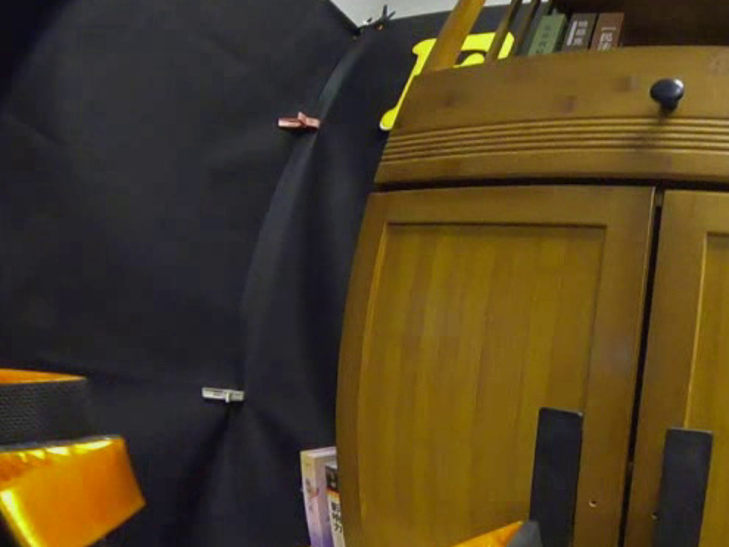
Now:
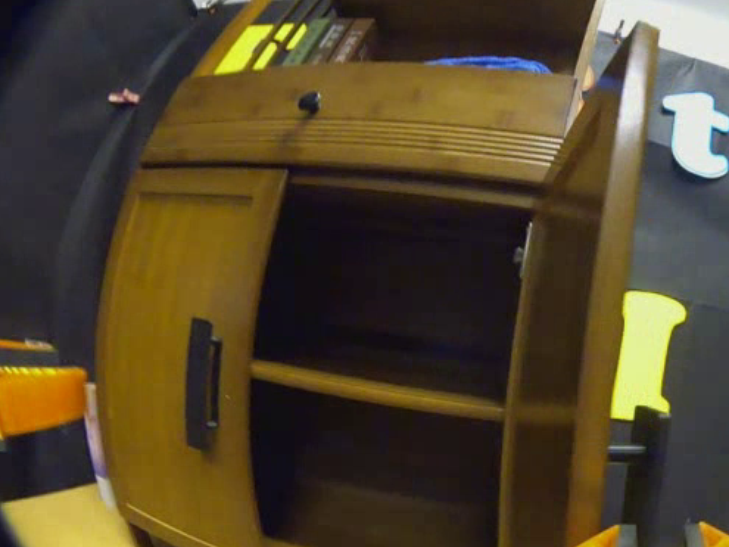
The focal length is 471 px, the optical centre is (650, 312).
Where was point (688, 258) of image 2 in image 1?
out of view
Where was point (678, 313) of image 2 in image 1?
out of view
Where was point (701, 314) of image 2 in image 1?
out of view
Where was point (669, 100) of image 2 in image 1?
out of view
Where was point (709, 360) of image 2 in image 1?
out of view
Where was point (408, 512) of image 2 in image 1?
out of view
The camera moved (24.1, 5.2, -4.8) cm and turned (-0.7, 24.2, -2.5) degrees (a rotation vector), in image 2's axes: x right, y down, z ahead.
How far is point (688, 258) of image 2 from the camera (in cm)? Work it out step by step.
Match in image 1: out of view, so can't triangulate
Depth by eye ≈ 108.6 cm
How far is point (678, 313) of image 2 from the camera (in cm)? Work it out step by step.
Match in image 1: out of view, so can't triangulate
Depth by eye ≈ 106.4 cm
